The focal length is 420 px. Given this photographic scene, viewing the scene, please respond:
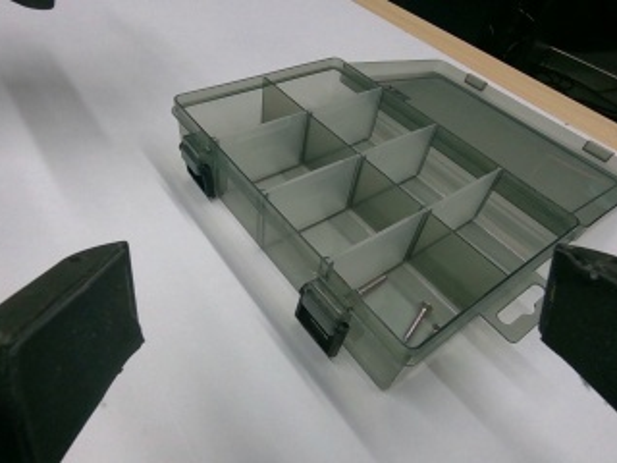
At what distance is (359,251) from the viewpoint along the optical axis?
0.186 metres

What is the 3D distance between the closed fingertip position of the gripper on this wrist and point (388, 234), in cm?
8.6

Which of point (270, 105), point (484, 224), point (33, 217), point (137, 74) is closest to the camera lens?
point (33, 217)

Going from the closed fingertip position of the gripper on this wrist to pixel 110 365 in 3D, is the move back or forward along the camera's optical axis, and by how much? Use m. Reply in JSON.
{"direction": "back", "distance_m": 0.034}

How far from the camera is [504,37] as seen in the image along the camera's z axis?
1.599m

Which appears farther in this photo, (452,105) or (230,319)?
(452,105)

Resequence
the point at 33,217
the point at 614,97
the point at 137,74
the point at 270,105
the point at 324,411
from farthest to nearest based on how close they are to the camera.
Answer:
the point at 614,97 → the point at 137,74 → the point at 270,105 → the point at 33,217 → the point at 324,411

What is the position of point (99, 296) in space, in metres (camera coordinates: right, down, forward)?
(-0.037, 0.011, 0.074)

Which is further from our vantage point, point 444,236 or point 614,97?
point 614,97

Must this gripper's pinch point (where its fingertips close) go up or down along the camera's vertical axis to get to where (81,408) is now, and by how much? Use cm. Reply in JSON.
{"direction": "down", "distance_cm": 2.3}

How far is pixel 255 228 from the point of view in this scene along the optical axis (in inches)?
8.68

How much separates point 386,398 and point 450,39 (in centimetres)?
47.7

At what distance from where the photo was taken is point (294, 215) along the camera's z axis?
0.738 feet

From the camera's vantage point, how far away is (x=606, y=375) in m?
0.075

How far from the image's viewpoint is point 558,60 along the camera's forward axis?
190.5 centimetres

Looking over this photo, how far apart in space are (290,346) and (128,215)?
0.393 feet

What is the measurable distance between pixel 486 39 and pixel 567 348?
5.599 feet

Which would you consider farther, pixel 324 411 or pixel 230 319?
pixel 230 319

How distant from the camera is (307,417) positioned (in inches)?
6.76

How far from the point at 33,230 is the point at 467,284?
8.83 inches

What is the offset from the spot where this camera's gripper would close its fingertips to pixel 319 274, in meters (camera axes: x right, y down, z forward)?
(-0.003, 0.012, 0.066)

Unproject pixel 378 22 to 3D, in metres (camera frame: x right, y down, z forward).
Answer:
(0.080, -0.237, 0.474)

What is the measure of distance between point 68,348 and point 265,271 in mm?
155

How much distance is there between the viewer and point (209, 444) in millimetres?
161

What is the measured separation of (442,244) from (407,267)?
30 mm

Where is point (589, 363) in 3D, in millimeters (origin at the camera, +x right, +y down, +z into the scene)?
(52, 25, 79)

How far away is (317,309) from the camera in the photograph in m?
0.176
